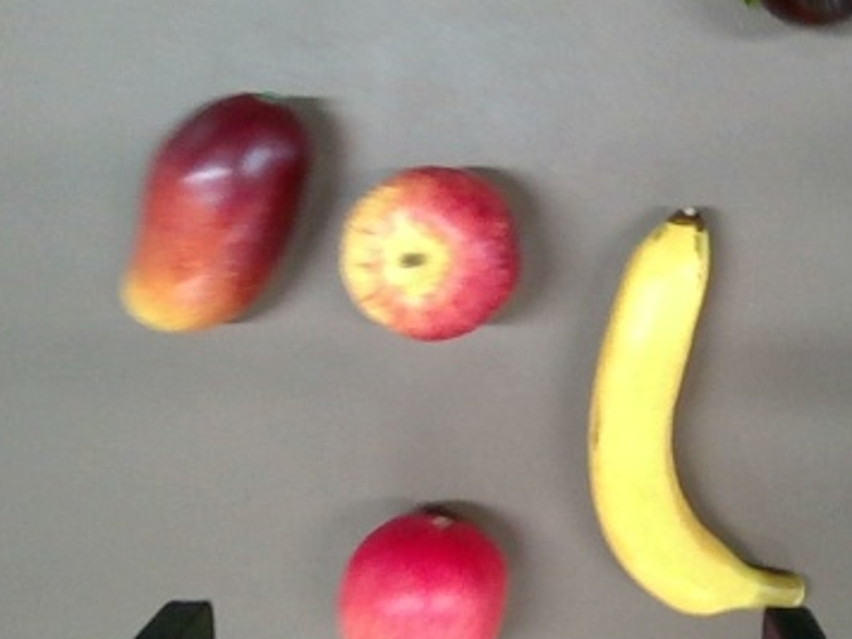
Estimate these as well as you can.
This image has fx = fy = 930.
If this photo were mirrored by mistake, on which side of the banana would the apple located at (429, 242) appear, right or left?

right

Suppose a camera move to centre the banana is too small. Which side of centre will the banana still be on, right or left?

right

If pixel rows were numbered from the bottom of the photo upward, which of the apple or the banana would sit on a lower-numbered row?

the banana

